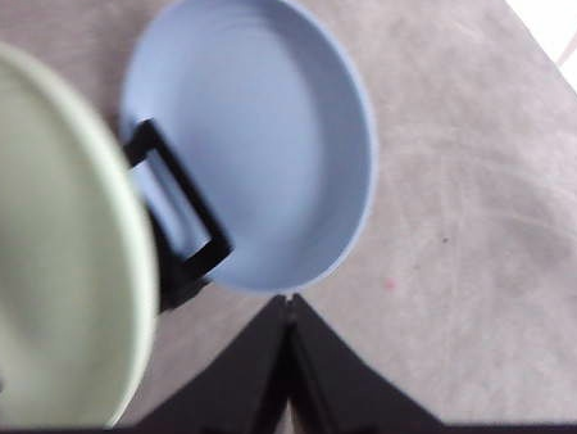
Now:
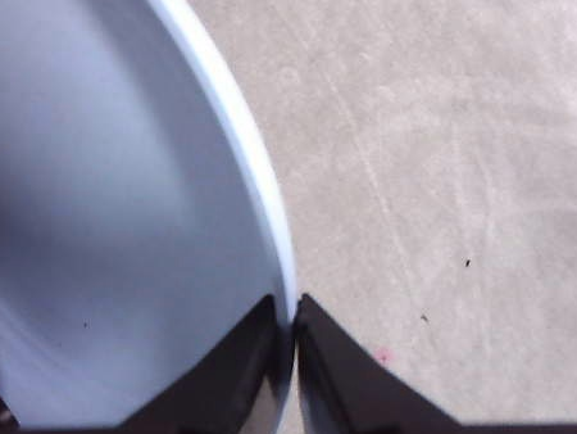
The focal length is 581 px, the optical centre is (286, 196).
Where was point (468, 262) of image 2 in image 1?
[446, 240]
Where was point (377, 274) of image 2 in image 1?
[389, 237]
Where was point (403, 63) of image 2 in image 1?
[412, 113]
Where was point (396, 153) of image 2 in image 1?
[405, 168]
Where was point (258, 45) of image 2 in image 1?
hidden
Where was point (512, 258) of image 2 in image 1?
[474, 242]
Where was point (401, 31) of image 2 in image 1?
[412, 93]
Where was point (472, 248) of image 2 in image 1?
[449, 232]
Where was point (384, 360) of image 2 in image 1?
[391, 286]
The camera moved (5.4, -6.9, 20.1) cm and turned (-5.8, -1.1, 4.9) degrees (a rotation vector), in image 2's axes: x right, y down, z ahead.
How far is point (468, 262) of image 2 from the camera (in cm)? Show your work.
Match in image 1: (446, 240)
Lens distortion: small
With the camera's turn undone = (446, 240) rotated by (5.8, 1.1, -4.9) degrees = (459, 167)
Parallax in y = 167 − 262 = -95 px
Pixels from centre = 167 − 196 = -29 px
Depth = (focal length × move down − pixels from centre × move ahead) ÷ parallax = (581 × (-6.9) − (-29) × 20.1) ÷ (-95) = (-4008.9 − (-582.9)) ÷ (-95) = -3426 ÷ (-95) = 36.1 cm
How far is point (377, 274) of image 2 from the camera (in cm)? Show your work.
Match in image 1: (389, 237)
Lens distortion: small
With the camera's turn undone = (389, 237) rotated by (5.8, 1.1, -4.9) degrees = (401, 169)
Parallax in y = 169 − 274 = -105 px
Pixels from centre = 169 − 196 = -27 px
Depth = (focal length × move down − pixels from centre × move ahead) ÷ parallax = (581 × (-6.9) − (-27) × 20.1) ÷ (-105) = (-4008.9 − (-542.7)) ÷ (-105) = -3466.2 ÷ (-105) = 33.0 cm
